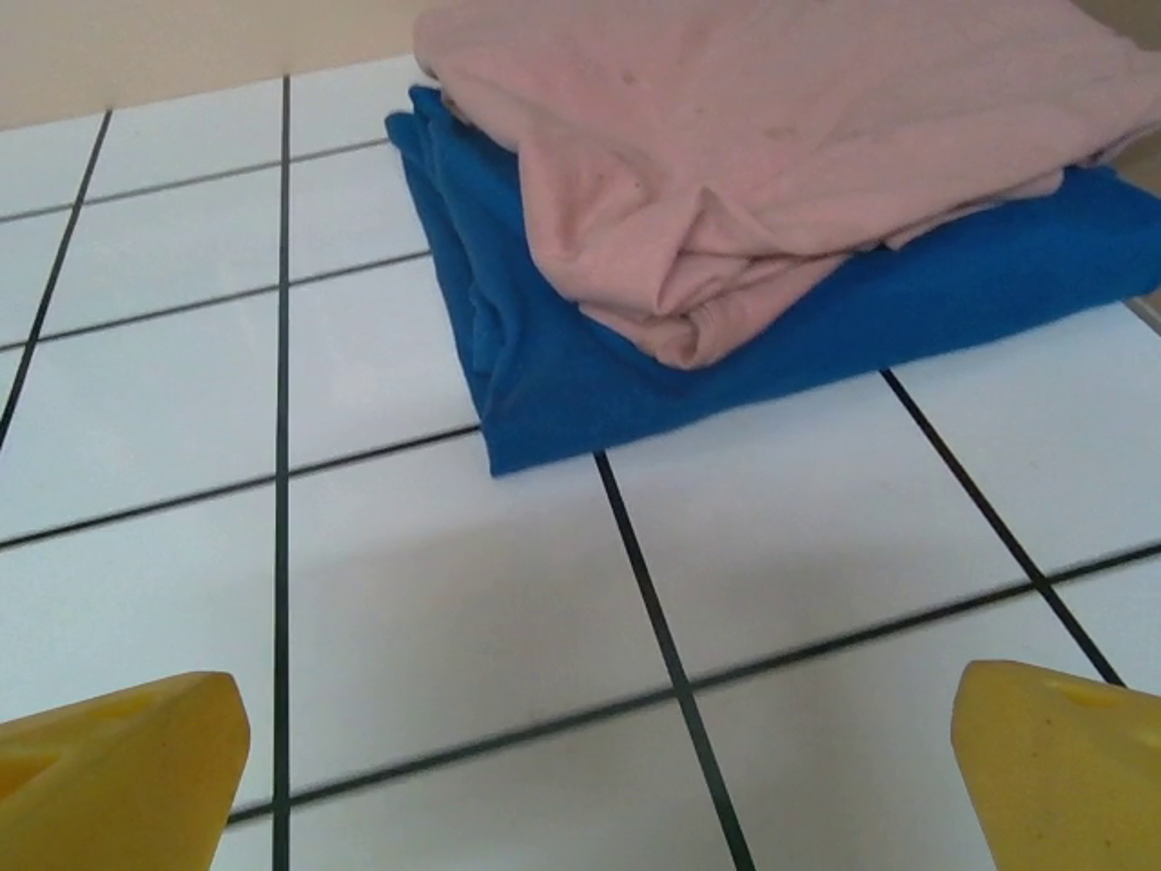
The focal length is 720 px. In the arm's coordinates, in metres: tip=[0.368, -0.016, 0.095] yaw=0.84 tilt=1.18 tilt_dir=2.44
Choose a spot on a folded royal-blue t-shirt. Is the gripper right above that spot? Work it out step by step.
Folded royal-blue t-shirt: at (601, 371)
Going straight down, the gripper lands at: (624, 852)
Offset right in the picture ≈ -0.001 m
Offset up in the picture ≈ 0.128 m
Picture right, in the arm's axes = (cos(yaw), sin(yaw)) = (cos(0.84), sin(0.84)) = (0.667, 0.745)
Picture up, in the arm's axes = (-sin(yaw), cos(yaw)) = (-0.745, 0.667)
Move = offset right × picture right + offset up × picture up = -0.001 × (0.667, 0.745) + 0.128 × (-0.745, 0.667) = (-0.096, 0.085) m
Goal = tip + move = (0.368, -0.016) + (-0.096, 0.085) = (0.272, 0.069) m
Length of the move = √((-0.096)² + 0.085²) = 0.128 m
Lined up (within 0.02 m)? 0.128 ≥ 0.02, so no
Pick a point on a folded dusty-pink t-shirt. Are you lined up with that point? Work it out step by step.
Folded dusty-pink t-shirt: at (782, 146)
Going straight down, the gripper lands at: (624, 852)
Offset right in the picture ≈ 0.068 m
Offset up in the picture ≈ 0.213 m
Picture right, in the arm's axes = (cos(yaw), sin(yaw)) = (cos(0.84), sin(0.84)) = (0.667, 0.745)
Picture up, in the arm's axes = (-sin(yaw), cos(yaw)) = (-0.745, 0.667)
Move = offset right × picture right + offset up × picture up = 0.068 × (0.667, 0.745) + 0.213 × (-0.745, 0.667) = (-0.113, 0.193) m
Goal = tip + move = (0.368, -0.016) + (-0.113, 0.193) = (0.255, 0.177) m
Length of the move = √((-0.113)² + 0.193²) = 0.224 m
Lined up (within 0.02 m)? 0.224 ≥ 0.02, so no
